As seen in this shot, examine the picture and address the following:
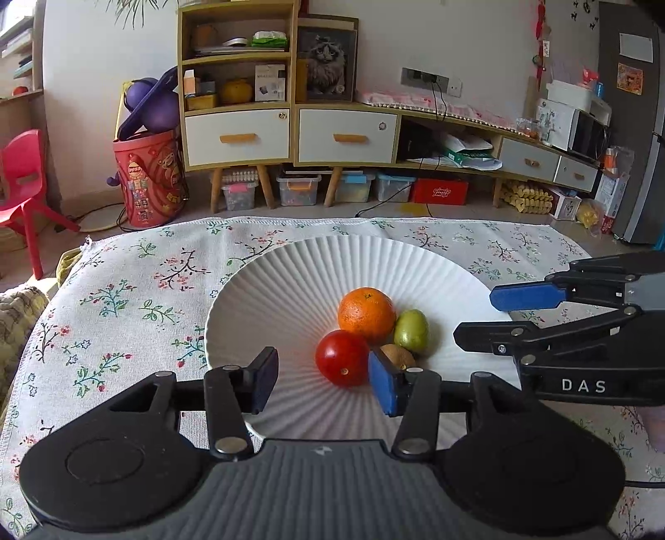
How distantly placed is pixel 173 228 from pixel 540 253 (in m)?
0.50

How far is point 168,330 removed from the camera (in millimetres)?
221

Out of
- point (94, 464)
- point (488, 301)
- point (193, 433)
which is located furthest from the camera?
point (488, 301)

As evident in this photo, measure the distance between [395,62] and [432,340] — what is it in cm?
135.9

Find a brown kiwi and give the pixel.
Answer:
[398, 357]

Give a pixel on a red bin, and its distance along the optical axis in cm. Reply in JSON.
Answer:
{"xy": [150, 179], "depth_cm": 94.4}

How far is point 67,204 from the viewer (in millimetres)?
1094

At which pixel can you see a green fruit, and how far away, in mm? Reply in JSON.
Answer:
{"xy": [412, 330], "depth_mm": 203}

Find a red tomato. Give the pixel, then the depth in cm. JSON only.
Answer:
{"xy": [343, 357], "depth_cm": 17.9}

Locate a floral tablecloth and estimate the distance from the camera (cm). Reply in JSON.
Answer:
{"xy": [125, 291], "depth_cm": 24.5}

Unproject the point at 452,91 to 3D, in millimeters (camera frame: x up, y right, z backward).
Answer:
(940, 632, -1201)

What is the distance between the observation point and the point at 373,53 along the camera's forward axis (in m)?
1.05

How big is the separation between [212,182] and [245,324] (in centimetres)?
101.7

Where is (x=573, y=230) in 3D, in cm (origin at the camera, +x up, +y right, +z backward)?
(31.1, 145.3, -134.1)

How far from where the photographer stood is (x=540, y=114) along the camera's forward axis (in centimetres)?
123.8

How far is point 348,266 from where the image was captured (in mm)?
264

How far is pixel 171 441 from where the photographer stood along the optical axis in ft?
0.18

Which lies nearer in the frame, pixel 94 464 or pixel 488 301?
pixel 94 464

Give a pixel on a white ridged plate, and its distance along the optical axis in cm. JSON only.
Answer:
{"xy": [291, 283], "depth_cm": 24.2}

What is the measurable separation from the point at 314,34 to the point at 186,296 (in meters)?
1.21

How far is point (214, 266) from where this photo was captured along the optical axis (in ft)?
0.95

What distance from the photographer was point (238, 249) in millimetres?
311

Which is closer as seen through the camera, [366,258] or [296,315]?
[296,315]
